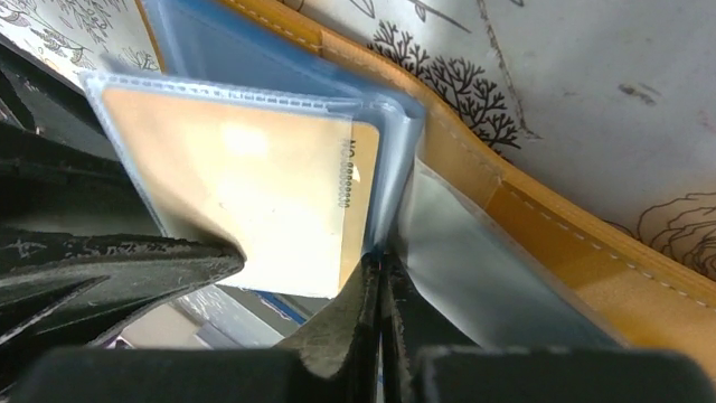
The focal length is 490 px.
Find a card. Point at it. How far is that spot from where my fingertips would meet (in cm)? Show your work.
Where the fingertips would meet: pixel (381, 262), depth ≈ 14.9 cm
Card: pixel (255, 175), depth ≈ 10.9 cm
Ahead = object depth - fingertip depth = 10.9 - 14.9 = -4.0 cm
Right of the fingertips ≈ -2.8 cm
Down from the fingertips ≈ -2.4 cm
Straight-line distance = sqrt(ahead^2 + right^2 + down^2) = sqrt((-4.0)^2 + (-2.8)^2 + (-2.4)^2) = 5.4 cm
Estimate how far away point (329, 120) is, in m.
0.09
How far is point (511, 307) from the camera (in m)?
0.11
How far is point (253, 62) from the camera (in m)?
0.10
